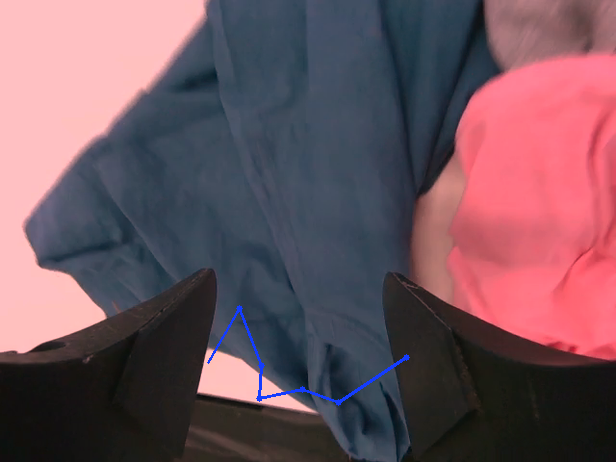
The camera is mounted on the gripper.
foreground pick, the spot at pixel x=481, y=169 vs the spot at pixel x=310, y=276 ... The spot at pixel x=481, y=169.
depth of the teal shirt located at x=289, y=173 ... 28.3 cm.
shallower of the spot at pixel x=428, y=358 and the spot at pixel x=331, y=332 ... The spot at pixel x=428, y=358.
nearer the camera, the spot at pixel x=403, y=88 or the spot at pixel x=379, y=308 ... The spot at pixel x=403, y=88.
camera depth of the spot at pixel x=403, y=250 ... 27.0 cm.
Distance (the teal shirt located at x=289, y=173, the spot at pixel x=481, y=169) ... 14.2 cm.
